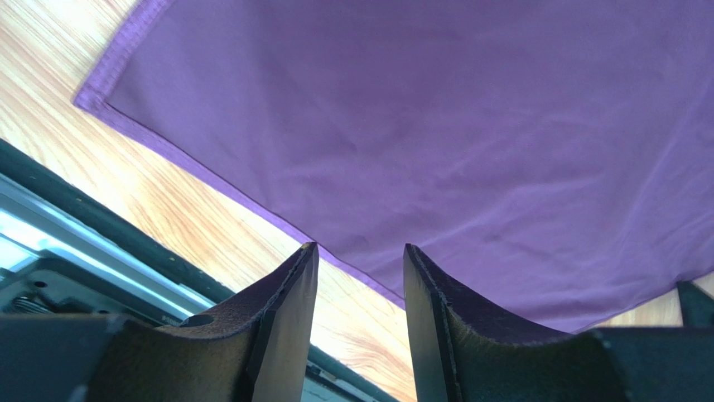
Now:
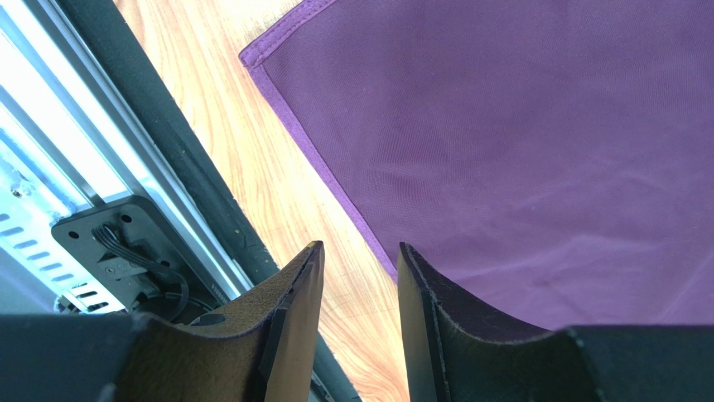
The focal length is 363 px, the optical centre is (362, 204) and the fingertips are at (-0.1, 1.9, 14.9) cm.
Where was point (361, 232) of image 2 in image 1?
[292, 235]
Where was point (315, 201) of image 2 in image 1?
[233, 219]
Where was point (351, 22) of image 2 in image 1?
[190, 32]
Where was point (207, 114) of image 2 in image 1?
[78, 164]
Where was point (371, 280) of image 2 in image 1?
[320, 274]
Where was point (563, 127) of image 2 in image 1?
[469, 87]
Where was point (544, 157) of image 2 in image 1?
[457, 122]
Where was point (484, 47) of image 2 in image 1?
[353, 24]
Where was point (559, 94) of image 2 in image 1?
[454, 55]
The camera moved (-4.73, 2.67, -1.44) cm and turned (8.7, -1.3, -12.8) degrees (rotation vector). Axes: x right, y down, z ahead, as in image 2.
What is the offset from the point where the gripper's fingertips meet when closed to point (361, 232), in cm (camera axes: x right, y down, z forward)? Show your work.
Same point in image 1: (292, 235)
Lens distortion: small
Without the rotation = (292, 235) rotated by (-8.7, 1.3, 12.8) degrees = (288, 275)
Parallax in x = 288 - 361 = -73 px
Pixels from centre = 288 - 362 = -74 px
Depth = (focal length * move right - pixels from centre * move ahead) / parallax = (363 * (-4.73) - (-74) * (-1.44)) / (-73) = (-1716.99 - 106.56) / (-73) = -1823.55 / (-73) = 25.0 cm
Right of the camera = (x - centre x) * depth / focal length = (361 - 362) * 25.0 / 363 = -0.1 cm
Down from the camera = (y - centre y) * depth / focal length = (232 - 204) * 25.0 / 363 = 1.9 cm
Offset = (right, down, depth) - fingertips = (-0.1, 1.9, 25.0) - (-0.1, 1.9, 14.9) = (0.0, 0.0, 10.1) cm
Between the fingers? no
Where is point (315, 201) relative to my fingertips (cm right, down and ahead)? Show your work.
Same point in image 1: (233, 219)
Lens distortion: small
Without the rotation = (233, 219) rotated by (-8.7, 1.3, 12.8) degrees = (234, 246)
Parallax in x = 234 - 315 = -81 px
Pixels from centre = 234 - 362 = -128 px
Depth = (focal length * move right - pixels from centre * move ahead) / parallax = (363 * (-4.73) - (-128) * (-1.44)) / (-81) = (-1716.99 - 184.32) / (-81) = -1901.31 / (-81) = 23.5 cm
Right of the camera = (x - centre x) * depth / focal length = (315 - 362) * 23.5 / 363 = -3.0 cm
Down from the camera = (y - centre y) * depth / focal length = (201 - 204) * 23.5 / 363 = -0.2 cm
Offset = (right, down, depth) - fingertips = (-3.0, -0.2, 23.5) - (-0.1, 1.9, 14.9) = (-2.9, -2.1, 8.6) cm
Between the fingers? no
